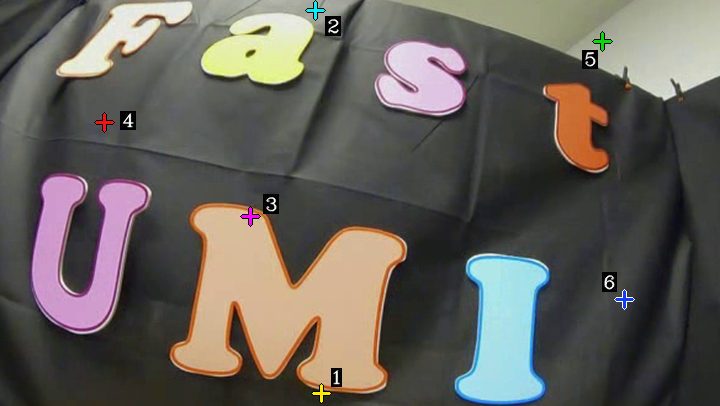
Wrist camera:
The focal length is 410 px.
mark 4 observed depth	74.4 centimeters
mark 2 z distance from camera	95.4 centimeters
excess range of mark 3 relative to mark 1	10.8 centimeters
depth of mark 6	69.3 centimeters
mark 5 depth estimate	207.3 centimeters
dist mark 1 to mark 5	274.8 centimeters
